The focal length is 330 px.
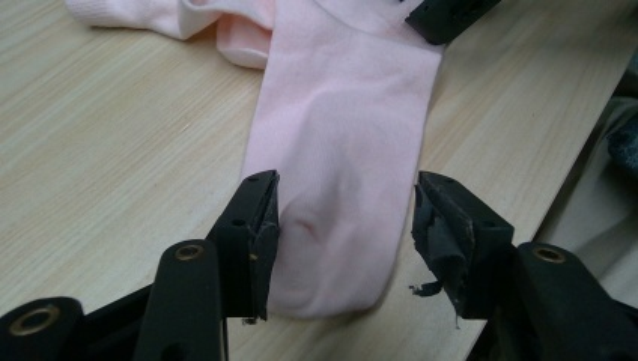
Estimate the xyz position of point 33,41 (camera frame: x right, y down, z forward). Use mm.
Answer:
(-153, -75, 174)

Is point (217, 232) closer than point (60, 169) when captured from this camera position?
Yes

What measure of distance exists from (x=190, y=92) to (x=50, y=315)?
0.12 meters

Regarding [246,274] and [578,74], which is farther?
[578,74]

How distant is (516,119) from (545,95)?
2.3cm

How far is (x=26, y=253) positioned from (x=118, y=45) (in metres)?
0.11

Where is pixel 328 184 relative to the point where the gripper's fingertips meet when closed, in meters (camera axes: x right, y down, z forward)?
(-0.006, -0.006, 0.013)

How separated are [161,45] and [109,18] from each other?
2.9 centimetres

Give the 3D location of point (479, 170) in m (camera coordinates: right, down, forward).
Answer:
(0.069, -0.004, 0.141)

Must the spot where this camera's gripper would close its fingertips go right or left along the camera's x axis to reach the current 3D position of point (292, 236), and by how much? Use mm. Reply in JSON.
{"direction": "left", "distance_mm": 18}

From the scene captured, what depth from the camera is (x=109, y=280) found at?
122mm

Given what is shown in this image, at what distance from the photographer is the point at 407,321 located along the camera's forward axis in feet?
0.38

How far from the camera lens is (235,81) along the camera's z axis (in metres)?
0.16

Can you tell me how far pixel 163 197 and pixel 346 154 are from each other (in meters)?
0.08

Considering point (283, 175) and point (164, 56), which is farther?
point (164, 56)

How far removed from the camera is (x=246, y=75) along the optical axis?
0.536ft

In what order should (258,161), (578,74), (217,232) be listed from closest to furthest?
(217,232), (258,161), (578,74)

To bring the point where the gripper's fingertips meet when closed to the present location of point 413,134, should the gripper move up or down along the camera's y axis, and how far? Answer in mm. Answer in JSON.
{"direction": "up", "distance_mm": 28}

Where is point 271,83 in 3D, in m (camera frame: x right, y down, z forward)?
(-0.022, -0.045, 0.150)

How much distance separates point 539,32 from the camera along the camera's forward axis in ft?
0.58

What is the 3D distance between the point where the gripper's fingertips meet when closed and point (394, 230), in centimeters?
2.8

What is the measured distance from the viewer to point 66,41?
6.84 inches

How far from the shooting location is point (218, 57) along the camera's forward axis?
6.64 inches

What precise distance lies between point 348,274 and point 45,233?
0.12 m

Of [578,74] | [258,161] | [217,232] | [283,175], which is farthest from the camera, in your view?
[578,74]

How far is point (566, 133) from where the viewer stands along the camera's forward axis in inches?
5.91

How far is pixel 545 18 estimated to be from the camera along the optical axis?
7.16 inches
